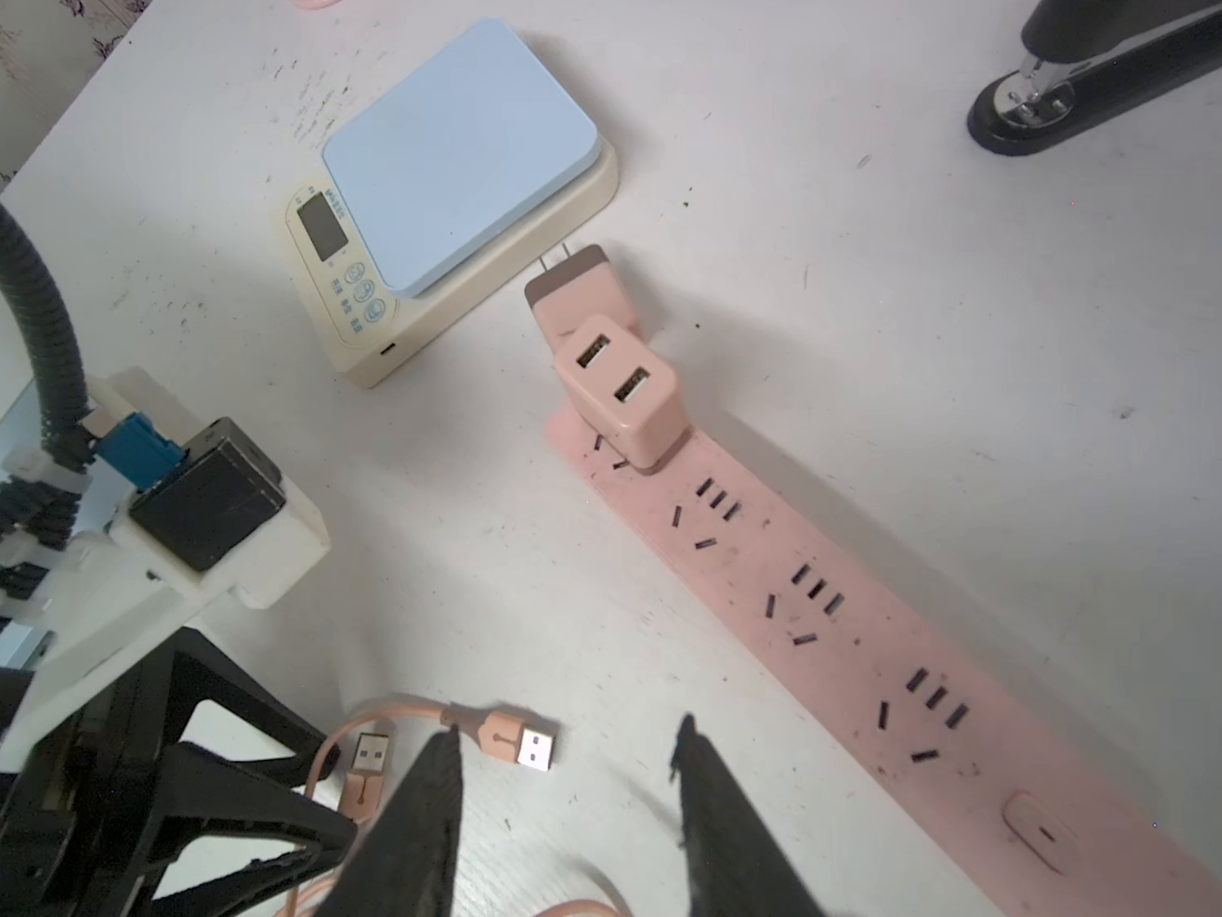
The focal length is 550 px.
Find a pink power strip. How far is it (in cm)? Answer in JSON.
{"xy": [1065, 855], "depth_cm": 14.7}
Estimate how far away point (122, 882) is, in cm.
14.3
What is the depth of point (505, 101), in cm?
28.4
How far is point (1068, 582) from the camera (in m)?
0.188
